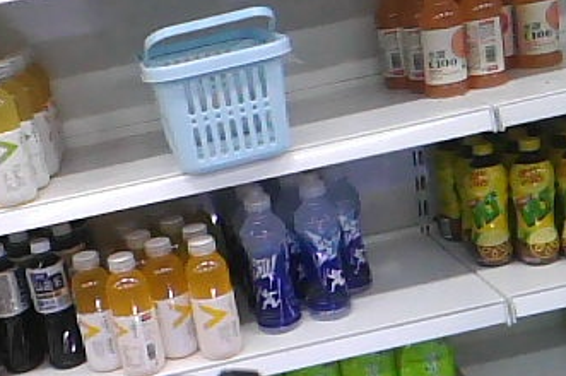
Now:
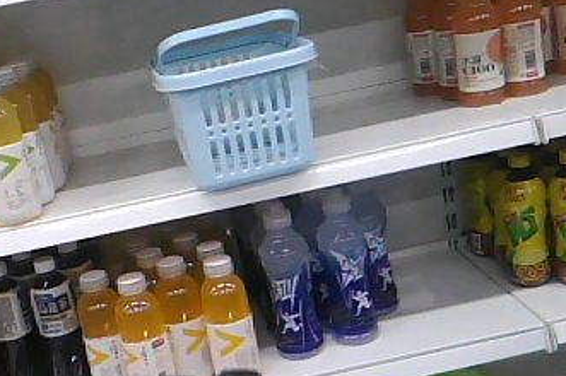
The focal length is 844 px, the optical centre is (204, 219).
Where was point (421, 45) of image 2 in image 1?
[391, 41]
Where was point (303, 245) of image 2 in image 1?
[281, 227]
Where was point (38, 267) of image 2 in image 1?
[34, 248]
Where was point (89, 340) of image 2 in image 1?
[82, 316]
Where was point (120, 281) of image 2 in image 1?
[111, 259]
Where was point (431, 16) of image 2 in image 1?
[401, 14]
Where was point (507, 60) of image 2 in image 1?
[469, 55]
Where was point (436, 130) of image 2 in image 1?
[403, 119]
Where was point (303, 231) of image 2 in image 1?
[281, 214]
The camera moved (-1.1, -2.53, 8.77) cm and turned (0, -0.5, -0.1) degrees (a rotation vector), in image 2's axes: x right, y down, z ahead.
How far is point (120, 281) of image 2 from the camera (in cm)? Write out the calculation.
In image 1: (111, 259)
Lens distortion: small
Corrected for the turn = (111, 259) rotated by (0, 0.5, 0.1) degrees = (118, 259)
Shift in y = 259 - 281 = -22 px
Pixels from centre = 259 - 219 = 40 px
Depth = (focal length · move down - pixels from centre · move ahead) / shift = (844 · (-2.53) - 40 · 8.77) / (-22) = (-2135.32 - 350.8) / (-22) = -2486.12 / (-22) = 113.0 cm
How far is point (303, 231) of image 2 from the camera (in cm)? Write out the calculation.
In image 1: (281, 214)
Lens distortion: small
Corrected for the turn = (281, 214) rotated by (0, 0.5, 0.1) degrees = (288, 214)
Shift in y = 214 - 231 = -17 px
Pixels from centre = 214 - 219 = -5 px
Depth = (focal length · move down - pixels from centre · move ahead) / shift = (844 · (-2.53) - (-5) · 8.77) / (-17) = (-2135.32 - (-43.85)) / (-17) = -2091.47 / (-17) = 123.0 cm
